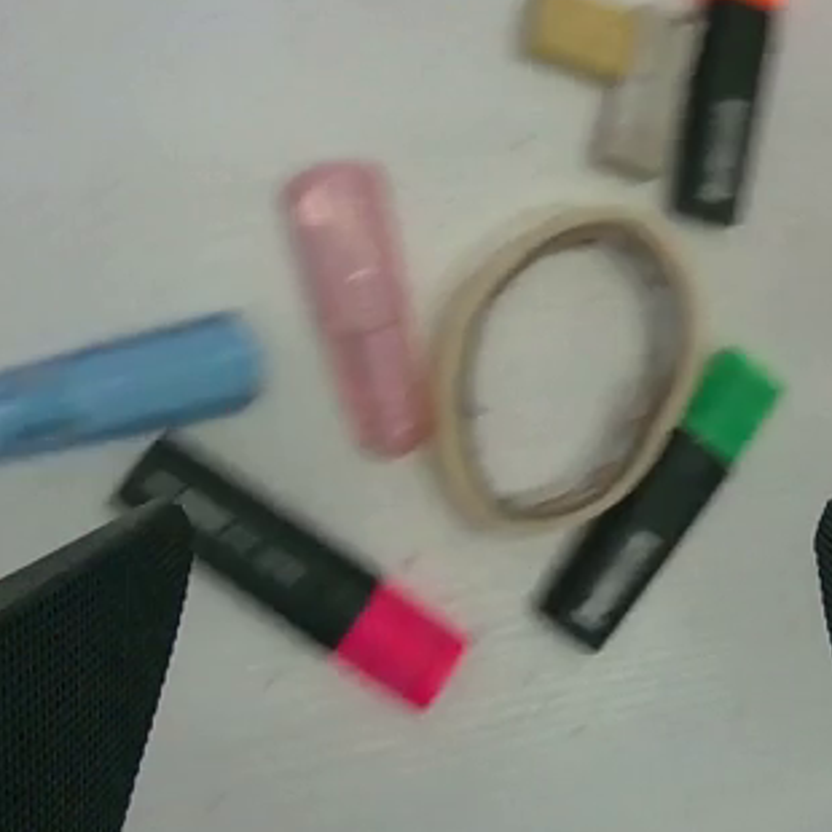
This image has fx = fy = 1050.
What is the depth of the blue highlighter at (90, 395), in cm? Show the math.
True span ≈ 2.4 cm
Endpoints: (79, 350), (101, 438)
Span in pixels = √((101 - 79)² + (438 - 350)²) = 91 px
Depth = focal length × true span / span in pixels = 1050 × 2.4 / 91 = 27.7 cm
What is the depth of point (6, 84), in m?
0.280
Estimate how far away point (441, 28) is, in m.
0.315
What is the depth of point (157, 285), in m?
0.289
